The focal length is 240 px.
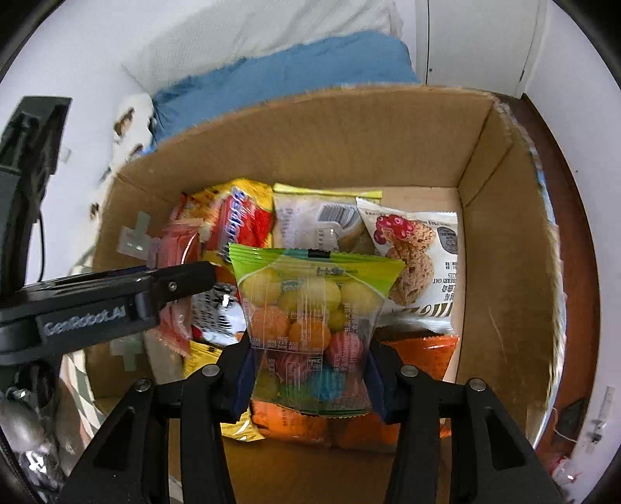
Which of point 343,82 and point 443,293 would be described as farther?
point 343,82

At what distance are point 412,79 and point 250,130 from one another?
89.0 cm

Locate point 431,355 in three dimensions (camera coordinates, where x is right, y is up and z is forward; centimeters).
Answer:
(8.1, -6.1, 13.2)

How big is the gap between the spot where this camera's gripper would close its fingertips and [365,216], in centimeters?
8.3

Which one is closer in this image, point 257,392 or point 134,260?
point 257,392

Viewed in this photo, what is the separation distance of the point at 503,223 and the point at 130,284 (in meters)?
0.189

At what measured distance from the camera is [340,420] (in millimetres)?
156

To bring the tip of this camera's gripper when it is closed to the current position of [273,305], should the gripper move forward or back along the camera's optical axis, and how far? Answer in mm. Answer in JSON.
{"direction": "back", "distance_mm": 37}

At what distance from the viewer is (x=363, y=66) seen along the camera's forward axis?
70.7cm

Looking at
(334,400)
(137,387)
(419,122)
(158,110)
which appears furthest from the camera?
(158,110)

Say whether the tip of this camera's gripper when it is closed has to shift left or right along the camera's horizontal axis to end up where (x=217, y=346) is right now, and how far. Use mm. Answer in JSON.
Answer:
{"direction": "left", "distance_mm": 75}

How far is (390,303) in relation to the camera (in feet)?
0.468

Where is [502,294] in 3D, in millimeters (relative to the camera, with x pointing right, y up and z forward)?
(124, -21, 114)

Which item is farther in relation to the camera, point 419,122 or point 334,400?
point 419,122

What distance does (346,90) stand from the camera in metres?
0.108

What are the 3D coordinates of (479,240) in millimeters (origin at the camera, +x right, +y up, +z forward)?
(132, 16, 148)

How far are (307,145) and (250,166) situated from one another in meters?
0.054

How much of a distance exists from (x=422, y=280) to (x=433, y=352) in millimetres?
49

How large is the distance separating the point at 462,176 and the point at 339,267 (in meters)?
0.161

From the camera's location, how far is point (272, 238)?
204 mm

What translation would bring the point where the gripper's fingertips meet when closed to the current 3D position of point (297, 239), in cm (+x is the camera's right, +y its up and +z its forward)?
(-0.7, 5.1, 3.2)

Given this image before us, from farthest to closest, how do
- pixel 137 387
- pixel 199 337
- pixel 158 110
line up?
pixel 158 110 → pixel 199 337 → pixel 137 387

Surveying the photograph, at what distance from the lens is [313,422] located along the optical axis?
0.154m

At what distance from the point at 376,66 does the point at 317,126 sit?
3.051 feet

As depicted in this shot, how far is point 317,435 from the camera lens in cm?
15.5

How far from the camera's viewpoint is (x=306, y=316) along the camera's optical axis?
90 millimetres

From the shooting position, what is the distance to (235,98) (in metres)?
0.836
